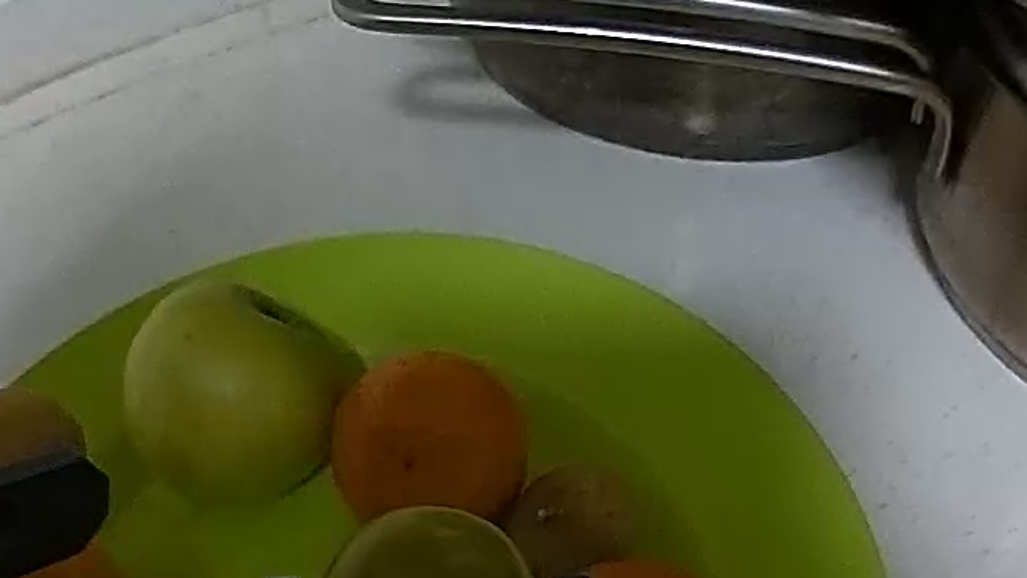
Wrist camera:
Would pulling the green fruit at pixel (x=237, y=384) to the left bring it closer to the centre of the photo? no
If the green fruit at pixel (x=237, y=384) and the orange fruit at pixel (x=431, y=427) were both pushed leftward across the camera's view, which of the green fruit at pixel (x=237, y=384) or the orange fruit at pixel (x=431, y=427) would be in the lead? the green fruit
